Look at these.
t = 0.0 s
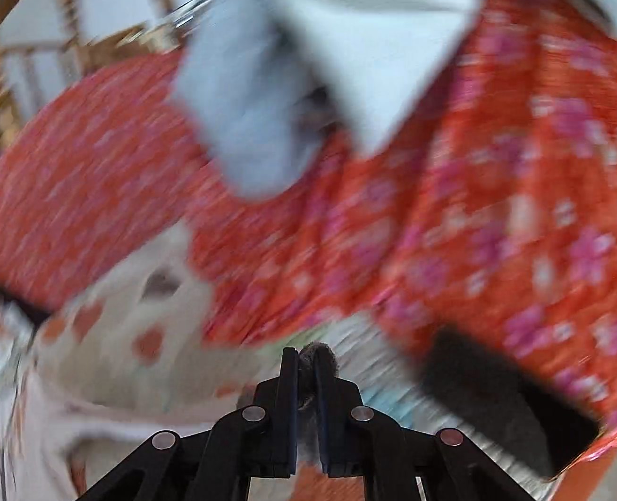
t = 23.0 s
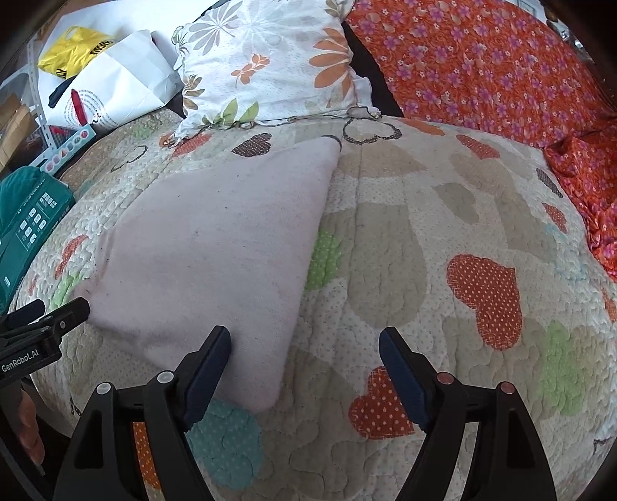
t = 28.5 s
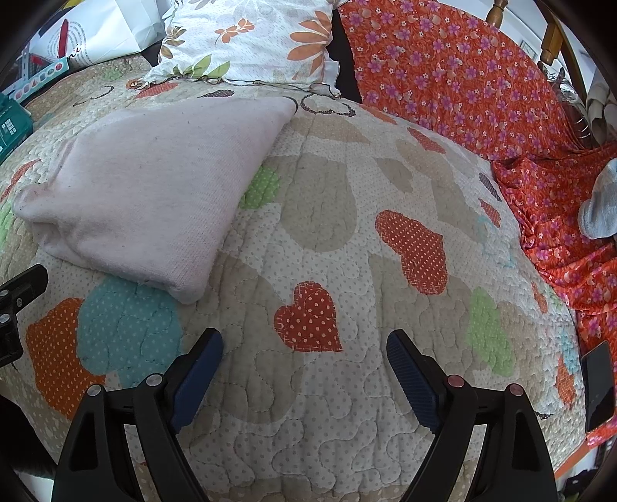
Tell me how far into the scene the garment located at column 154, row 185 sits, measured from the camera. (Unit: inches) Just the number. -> 4.6
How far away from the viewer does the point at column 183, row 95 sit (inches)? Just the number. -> 12.0
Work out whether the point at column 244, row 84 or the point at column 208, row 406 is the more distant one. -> point at column 244, row 84
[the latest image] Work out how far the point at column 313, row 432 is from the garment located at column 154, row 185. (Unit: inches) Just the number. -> 6.5
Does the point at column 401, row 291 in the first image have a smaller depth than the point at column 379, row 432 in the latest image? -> no
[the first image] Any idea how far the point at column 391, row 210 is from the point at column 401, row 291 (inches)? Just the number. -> 3.5
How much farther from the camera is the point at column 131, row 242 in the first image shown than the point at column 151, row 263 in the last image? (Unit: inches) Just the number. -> 18.3
